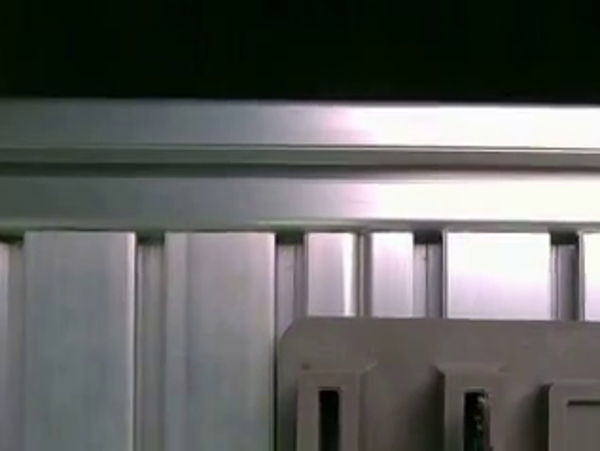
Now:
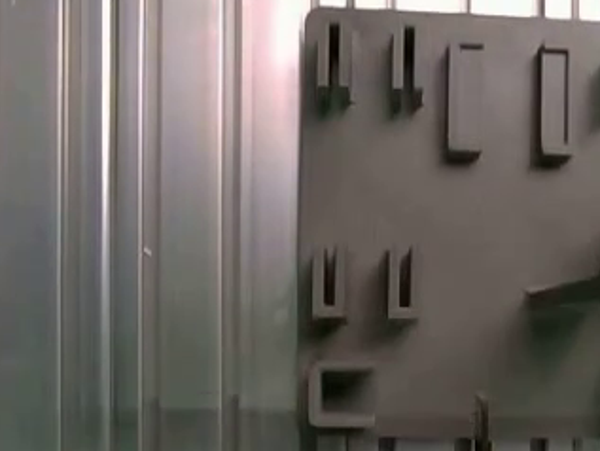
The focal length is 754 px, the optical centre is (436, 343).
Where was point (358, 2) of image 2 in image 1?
[377, 304]
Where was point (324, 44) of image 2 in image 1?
[308, 432]
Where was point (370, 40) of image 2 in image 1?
[398, 380]
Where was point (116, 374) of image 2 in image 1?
out of view
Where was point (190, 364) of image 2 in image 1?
out of view
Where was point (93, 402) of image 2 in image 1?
out of view
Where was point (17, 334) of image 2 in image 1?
out of view
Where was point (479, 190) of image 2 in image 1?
out of view
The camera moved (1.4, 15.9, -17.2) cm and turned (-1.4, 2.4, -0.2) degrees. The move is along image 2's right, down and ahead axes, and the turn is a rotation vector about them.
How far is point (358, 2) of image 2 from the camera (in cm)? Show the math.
In image 1: (377, 304)
Lens distortion: small
Without the rotation = (377, 304) rotated by (1.4, -2.4, 0.2) degrees = (345, 285)
Shift in y = 285 - 2 = 283 px
Pixels from centre = 285 - 343 = -58 px
Depth = (focal length × move down - pixels from centre × move ahead) / shift = (754 × 15.9 - (-58) × (-17.2)) / 283 = (11988.6 - 997.6) / 283 = 10991 / 283 = 38.8 cm
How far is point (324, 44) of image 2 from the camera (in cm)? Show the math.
In image 1: (308, 432)
Lens distortion: small
Without the rotation = (308, 432) rotated by (1.4, -2.4, 0.2) degrees = (275, 414)
Shift in y = 414 - 44 = 370 px
Pixels from centre = 414 - 343 = 71 px
Depth = (focal length × move down - pixels from centre × move ahead) / shift = (754 × 15.9 - 71 × (-17.2)) / 370 = (11988.6 - (-1221.2)) / 370 = 13209.8 / 370 = 35.7 cm
